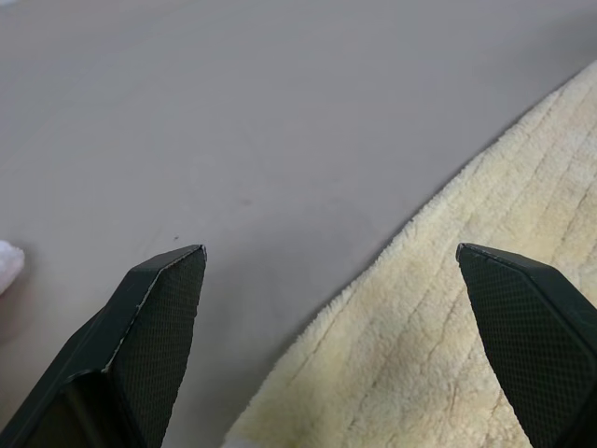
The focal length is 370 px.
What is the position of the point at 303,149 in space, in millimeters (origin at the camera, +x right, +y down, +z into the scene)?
(3, -46, 225)

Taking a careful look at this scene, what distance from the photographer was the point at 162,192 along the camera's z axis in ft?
0.704

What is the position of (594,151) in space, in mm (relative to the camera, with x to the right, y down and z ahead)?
(157, -39, 192)

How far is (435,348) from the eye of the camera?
5.34 inches

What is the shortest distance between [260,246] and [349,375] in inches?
2.93

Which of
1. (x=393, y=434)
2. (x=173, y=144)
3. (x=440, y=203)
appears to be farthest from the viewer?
(x=173, y=144)

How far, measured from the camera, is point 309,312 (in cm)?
15.6

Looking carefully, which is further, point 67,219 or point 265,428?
point 67,219

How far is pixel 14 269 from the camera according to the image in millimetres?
173

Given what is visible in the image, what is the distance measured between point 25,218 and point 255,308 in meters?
0.158

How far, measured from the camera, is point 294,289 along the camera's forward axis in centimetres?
16.4

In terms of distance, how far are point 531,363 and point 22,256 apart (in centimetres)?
21.0

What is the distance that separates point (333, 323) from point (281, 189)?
88mm

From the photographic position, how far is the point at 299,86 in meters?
0.272

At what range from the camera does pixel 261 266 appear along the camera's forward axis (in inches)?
6.82

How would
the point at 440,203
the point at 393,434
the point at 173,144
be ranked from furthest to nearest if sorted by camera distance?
the point at 173,144, the point at 440,203, the point at 393,434

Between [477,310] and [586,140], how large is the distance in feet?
0.547

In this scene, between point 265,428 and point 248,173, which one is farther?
point 248,173

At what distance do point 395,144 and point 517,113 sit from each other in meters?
0.081

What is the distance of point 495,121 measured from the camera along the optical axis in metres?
0.221

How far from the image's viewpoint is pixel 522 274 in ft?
0.243

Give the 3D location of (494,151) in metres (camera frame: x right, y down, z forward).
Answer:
(0.105, -0.040, 0.195)
